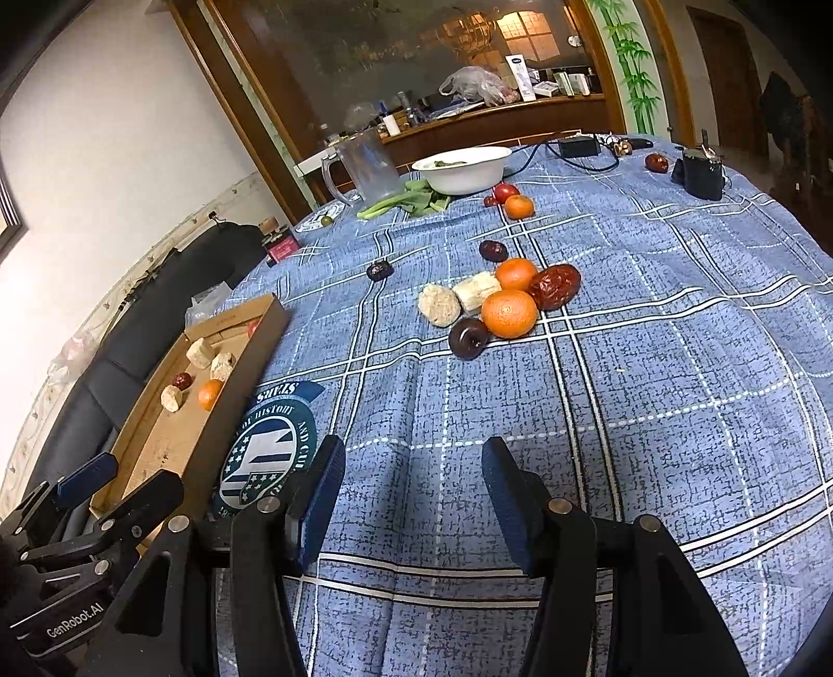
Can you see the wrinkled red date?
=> Yep
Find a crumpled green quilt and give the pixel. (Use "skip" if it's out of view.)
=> skip
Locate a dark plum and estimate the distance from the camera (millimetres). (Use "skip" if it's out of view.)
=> <467, 337>, 201 millimetres
